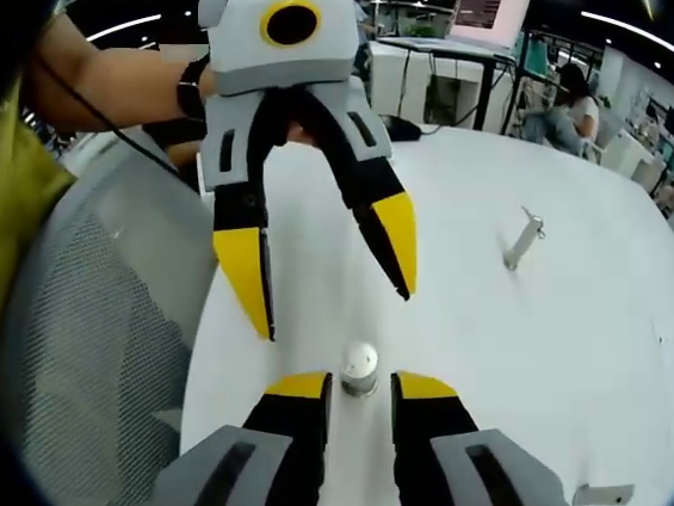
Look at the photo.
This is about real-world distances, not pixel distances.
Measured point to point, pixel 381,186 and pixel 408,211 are 0.7 inches apart.
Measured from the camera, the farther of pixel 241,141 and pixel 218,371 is pixel 218,371.
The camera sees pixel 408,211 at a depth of 4.5 inches.
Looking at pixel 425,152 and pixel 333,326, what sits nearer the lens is pixel 333,326.
